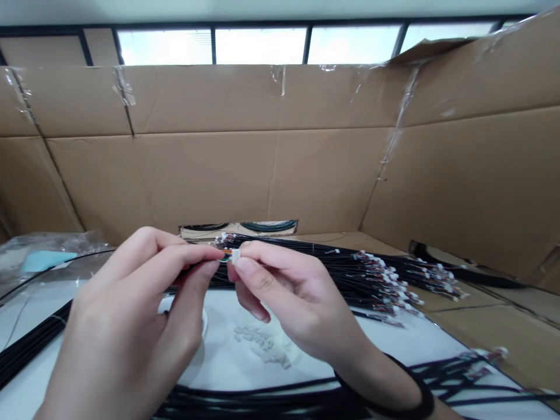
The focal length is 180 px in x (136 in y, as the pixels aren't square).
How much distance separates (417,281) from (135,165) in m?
0.76

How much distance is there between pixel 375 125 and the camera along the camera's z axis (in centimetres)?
61.9

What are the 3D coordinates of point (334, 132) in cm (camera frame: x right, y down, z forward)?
(13.8, -28.1, 58.3)

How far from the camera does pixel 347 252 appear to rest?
1.836ft

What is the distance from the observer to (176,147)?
42.7 centimetres

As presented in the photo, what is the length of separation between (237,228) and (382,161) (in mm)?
540

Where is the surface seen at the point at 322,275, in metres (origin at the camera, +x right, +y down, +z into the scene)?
(0.025, 0.057, 0.136)

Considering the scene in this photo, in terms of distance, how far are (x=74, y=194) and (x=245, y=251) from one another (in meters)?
0.59

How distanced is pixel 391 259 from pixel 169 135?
0.68 m

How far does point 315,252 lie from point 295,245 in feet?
0.18

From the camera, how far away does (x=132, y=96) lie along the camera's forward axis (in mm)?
335

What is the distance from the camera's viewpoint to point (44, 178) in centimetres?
32.3

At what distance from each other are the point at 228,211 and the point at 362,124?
48.5 centimetres

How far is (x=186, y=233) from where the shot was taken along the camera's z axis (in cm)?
59.6

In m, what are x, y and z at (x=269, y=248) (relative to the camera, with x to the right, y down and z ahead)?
(-0.008, 0.036, 0.135)

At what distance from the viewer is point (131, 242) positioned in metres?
0.08

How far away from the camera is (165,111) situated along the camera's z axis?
1.233 ft

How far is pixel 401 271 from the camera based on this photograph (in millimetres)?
529
